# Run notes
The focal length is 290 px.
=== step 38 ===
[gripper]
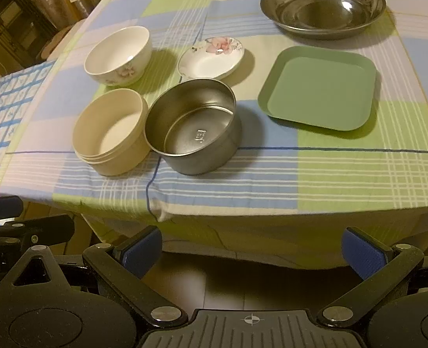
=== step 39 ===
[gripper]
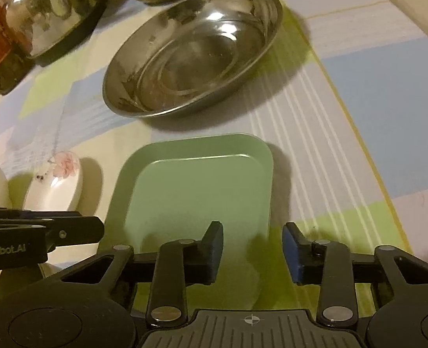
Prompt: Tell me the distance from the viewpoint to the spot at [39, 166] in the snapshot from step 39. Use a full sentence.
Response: The spot at [39, 166] in the snapshot from step 39 sits 0.360 m from the camera.

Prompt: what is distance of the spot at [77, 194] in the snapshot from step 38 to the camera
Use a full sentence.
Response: The spot at [77, 194] in the snapshot from step 38 sits 0.382 m from the camera.

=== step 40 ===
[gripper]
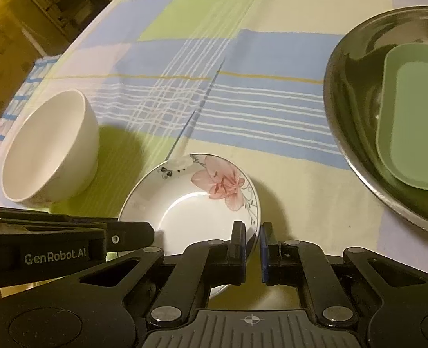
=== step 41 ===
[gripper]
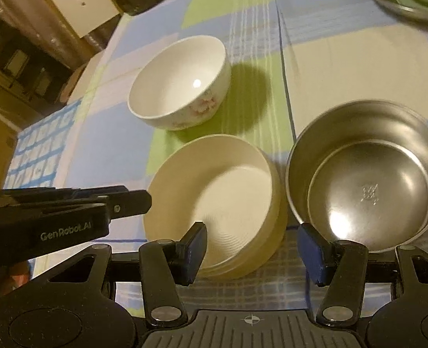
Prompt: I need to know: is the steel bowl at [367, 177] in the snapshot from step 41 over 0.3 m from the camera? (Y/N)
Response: N

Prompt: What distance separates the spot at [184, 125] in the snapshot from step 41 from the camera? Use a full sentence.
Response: From the lens, the spot at [184, 125] in the snapshot from step 41 is about 0.293 m away.

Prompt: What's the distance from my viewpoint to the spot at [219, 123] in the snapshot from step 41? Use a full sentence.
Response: The depth of the spot at [219, 123] in the snapshot from step 41 is 0.322 m.

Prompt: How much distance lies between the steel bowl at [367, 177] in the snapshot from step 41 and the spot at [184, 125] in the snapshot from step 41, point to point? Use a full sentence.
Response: As the crow flies, the steel bowl at [367, 177] in the snapshot from step 41 to the spot at [184, 125] in the snapshot from step 41 is 0.181 m.

